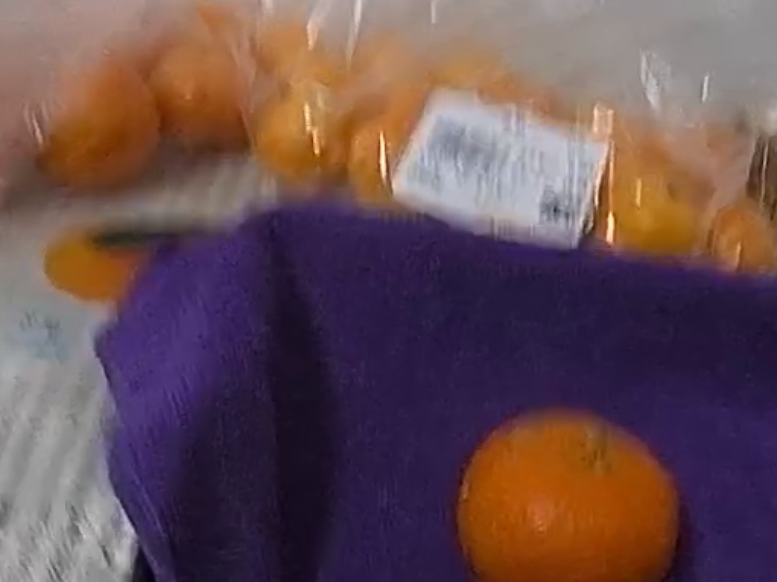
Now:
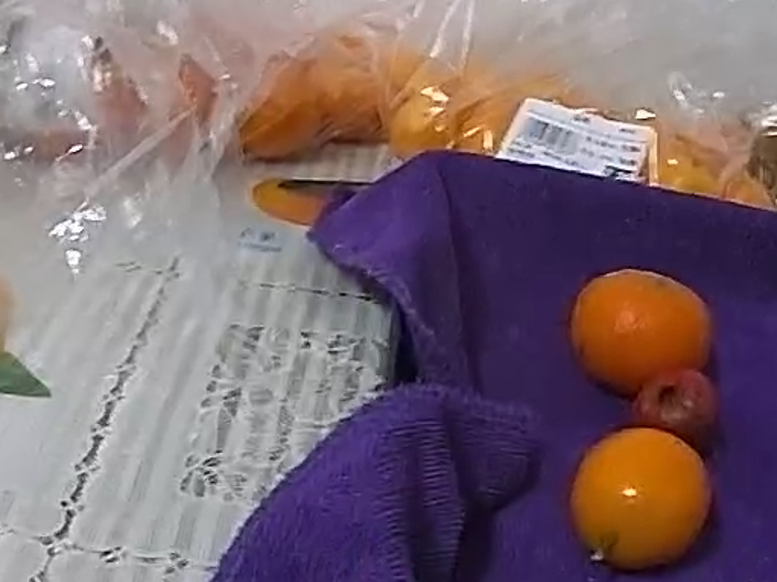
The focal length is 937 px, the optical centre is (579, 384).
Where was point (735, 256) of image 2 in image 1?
[725, 342]
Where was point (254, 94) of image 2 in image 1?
[58, 111]
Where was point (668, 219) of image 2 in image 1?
[626, 294]
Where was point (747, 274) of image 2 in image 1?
[741, 370]
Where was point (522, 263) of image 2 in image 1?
[402, 369]
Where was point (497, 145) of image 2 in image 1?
[394, 166]
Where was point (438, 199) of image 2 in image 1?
[260, 306]
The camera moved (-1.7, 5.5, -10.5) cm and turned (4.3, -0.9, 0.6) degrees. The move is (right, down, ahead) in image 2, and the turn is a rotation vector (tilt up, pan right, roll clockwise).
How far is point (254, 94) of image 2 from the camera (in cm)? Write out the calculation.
Same point in image 1: (58, 111)
Lens distortion: too large to triangulate
Depth by eye ≈ 32.2 cm
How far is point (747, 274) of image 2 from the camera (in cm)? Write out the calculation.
Same point in image 1: (741, 370)
Lens distortion: small
Without the rotation = (741, 370) rotated by (-4.3, 0.9, -0.6) degrees = (757, 439)
Shift in y = 439 - 274 = 165 px
Pixels from centre = 439 - 384 = 55 px
Depth = (focal length · move down - pixels from centre · move ahead) / shift = (937 · 5.5 - 55 · (-10.5)) / 165 = (5153.5 - (-577.5)) / 165 = 5731 / 165 = 34.7 cm
